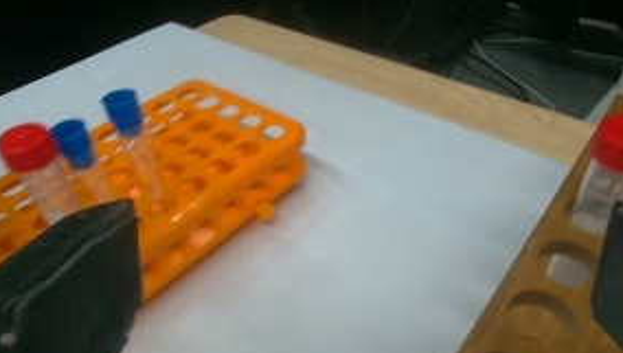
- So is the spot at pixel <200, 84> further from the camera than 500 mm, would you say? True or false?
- False
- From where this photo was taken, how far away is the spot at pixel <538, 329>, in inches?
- Its depth is about 6.1 in.
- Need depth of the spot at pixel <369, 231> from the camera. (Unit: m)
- The camera is 0.309 m from the spot at pixel <369, 231>.
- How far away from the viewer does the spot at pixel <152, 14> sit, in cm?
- The depth is 129.9 cm.
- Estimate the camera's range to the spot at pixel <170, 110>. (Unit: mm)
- The spot at pixel <170, 110> sits about 349 mm away.
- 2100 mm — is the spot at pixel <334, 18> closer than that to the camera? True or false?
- True
